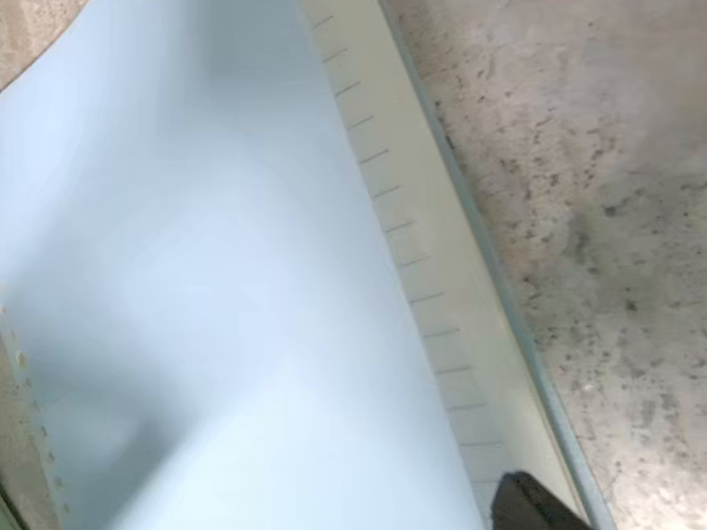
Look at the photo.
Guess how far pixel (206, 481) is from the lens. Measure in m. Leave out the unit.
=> 0.176
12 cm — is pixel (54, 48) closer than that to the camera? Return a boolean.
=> false
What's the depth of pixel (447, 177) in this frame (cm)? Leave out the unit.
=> 13.1
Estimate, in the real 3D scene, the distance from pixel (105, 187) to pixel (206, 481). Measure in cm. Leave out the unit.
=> 9.5
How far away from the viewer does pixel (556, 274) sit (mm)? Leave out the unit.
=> 128
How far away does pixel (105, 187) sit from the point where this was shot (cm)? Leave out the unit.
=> 16.8
